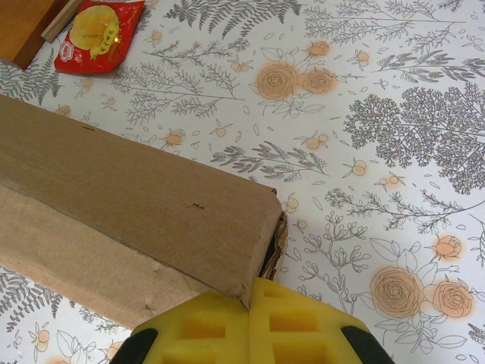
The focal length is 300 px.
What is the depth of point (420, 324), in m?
0.225
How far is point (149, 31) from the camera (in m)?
0.344
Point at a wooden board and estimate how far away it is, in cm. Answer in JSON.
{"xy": [24, 18], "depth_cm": 35.3}
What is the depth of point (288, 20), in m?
0.321
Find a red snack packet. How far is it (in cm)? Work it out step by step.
Location: (95, 47)
Edge pixels: (73, 25), (129, 46)
Apparent span = √((129 − 73)² + (46 − 25)²) = 60 px
Real span ≈ 7.2 cm
Distance = focal length × real span ÷ apparent span = 300 × 7.2 ÷ 60 = 36.0 cm
